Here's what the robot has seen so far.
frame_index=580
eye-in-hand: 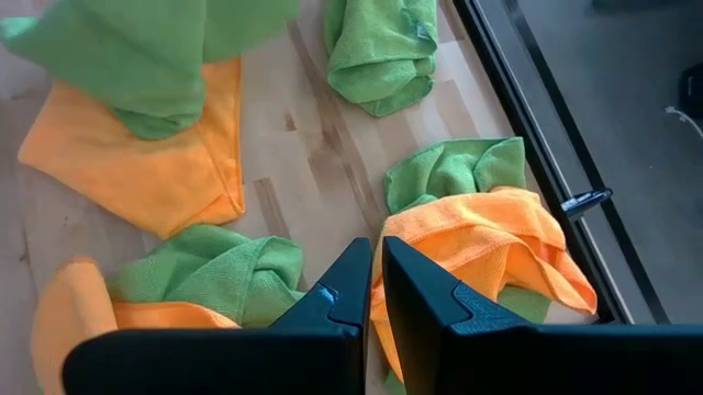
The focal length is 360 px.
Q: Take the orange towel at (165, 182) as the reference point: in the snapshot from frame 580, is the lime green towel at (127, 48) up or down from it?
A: Up.
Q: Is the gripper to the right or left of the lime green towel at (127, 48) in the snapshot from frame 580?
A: Right.
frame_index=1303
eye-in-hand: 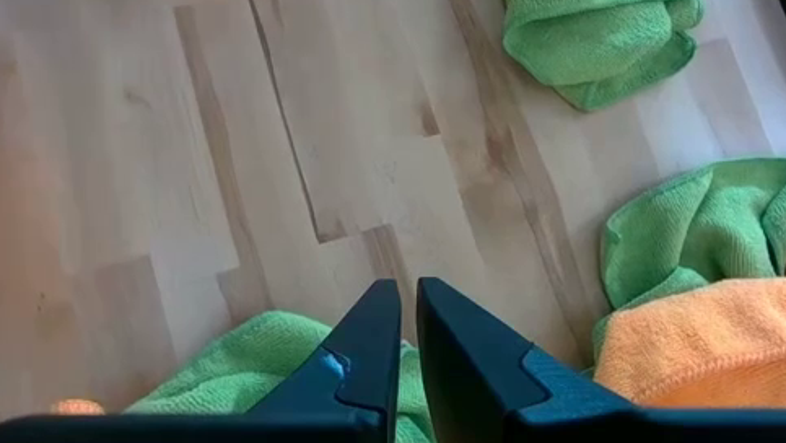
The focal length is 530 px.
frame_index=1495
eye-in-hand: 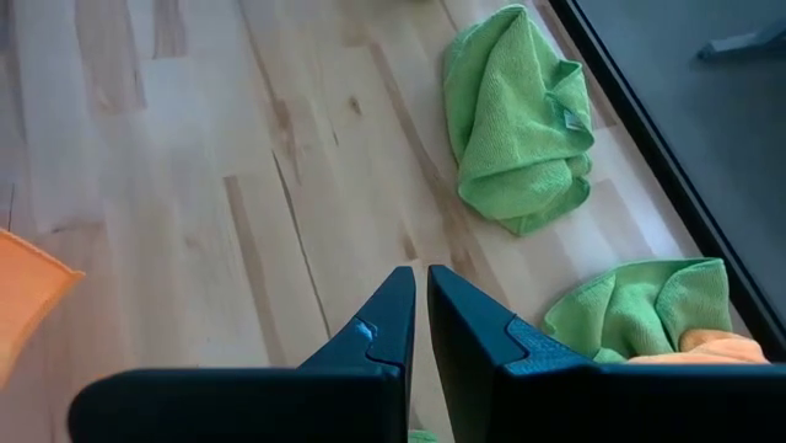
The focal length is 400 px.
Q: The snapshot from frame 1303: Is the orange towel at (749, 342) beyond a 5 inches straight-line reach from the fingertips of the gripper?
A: Yes.
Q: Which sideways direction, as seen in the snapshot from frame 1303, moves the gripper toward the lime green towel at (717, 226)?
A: Right.
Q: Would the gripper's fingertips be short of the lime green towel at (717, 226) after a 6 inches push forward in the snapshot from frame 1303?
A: Yes.
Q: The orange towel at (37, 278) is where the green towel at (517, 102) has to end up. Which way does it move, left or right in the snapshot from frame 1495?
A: Left.
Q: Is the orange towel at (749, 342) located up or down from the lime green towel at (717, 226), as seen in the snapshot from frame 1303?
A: Down.
